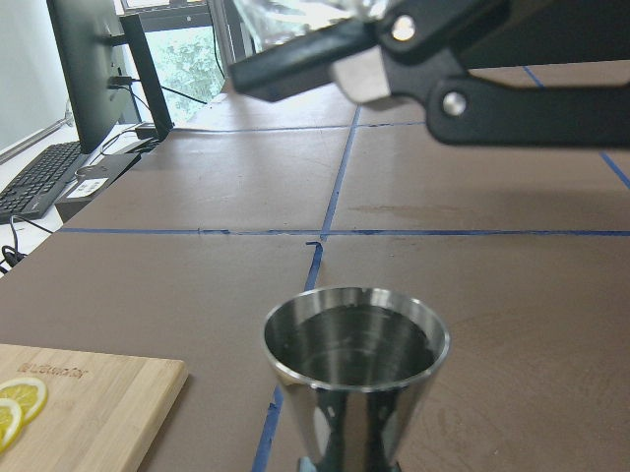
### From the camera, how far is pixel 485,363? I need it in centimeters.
~38.7 centimeters

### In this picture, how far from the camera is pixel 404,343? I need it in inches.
~5.5 inches

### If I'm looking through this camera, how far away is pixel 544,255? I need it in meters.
~0.502 meters

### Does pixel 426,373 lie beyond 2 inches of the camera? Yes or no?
yes

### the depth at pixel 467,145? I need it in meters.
~0.132 meters

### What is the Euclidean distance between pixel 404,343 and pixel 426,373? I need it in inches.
~1.1 inches

